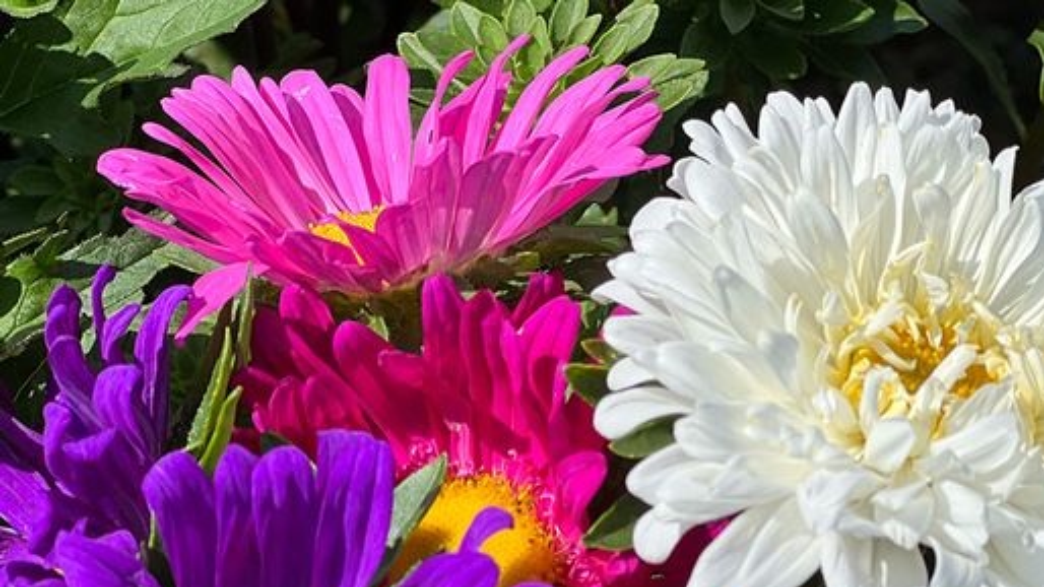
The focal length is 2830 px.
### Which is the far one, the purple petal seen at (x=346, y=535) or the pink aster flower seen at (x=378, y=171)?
the pink aster flower

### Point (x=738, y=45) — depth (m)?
0.407 meters

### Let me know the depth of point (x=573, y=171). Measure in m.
0.314 meters

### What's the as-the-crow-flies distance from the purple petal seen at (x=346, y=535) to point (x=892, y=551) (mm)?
55 millimeters

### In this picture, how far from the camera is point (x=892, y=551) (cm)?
27.9 centimeters

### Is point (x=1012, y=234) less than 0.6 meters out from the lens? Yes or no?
yes

